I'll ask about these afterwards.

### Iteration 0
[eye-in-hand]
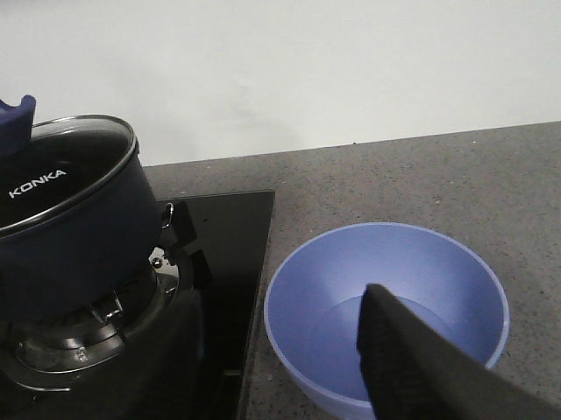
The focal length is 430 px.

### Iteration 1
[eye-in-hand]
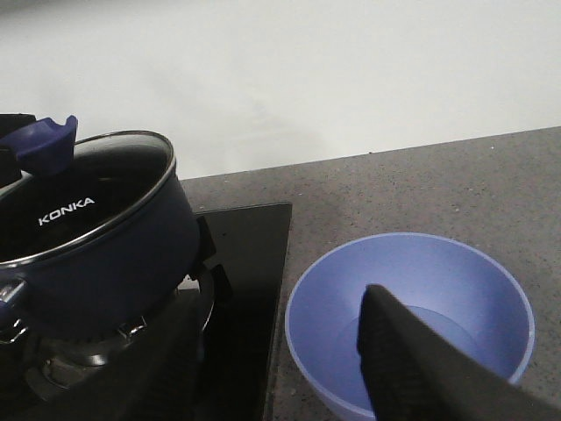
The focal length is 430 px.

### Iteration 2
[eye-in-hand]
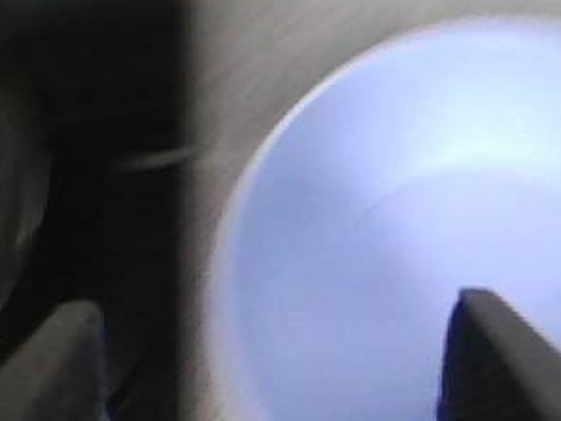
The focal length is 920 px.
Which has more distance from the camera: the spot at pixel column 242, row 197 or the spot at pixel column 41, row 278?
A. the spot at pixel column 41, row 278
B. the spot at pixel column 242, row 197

A.

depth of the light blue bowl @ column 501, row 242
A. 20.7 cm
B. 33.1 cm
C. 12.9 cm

B.

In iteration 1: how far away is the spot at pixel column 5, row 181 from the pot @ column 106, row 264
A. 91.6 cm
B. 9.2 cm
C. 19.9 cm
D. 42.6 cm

B.

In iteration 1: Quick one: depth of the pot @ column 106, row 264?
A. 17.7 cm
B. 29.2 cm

B.

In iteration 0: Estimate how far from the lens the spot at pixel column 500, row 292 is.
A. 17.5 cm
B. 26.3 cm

B.

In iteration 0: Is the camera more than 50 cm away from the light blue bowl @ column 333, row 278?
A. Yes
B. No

B.

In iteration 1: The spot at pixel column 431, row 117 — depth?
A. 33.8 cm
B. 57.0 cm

B.

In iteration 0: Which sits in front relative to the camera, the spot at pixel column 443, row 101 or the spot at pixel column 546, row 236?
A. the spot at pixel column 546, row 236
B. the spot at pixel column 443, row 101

A.

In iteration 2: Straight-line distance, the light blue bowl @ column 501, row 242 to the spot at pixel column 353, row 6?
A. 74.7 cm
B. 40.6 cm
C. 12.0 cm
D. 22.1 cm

C.

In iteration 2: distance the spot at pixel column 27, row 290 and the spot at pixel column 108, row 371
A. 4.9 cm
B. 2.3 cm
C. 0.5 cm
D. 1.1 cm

A.

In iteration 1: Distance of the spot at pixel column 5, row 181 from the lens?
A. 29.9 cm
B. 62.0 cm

A.

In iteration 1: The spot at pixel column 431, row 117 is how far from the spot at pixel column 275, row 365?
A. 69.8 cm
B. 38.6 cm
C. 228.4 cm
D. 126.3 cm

B.

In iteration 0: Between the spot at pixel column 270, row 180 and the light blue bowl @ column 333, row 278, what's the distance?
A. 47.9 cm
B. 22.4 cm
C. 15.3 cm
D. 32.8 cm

B.

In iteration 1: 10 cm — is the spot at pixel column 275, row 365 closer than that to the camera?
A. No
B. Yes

A.

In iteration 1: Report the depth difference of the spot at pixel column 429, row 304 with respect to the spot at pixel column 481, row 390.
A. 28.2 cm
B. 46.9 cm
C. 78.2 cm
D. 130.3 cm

A.

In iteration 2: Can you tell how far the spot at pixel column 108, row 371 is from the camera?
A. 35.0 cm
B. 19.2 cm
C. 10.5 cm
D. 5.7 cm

A.

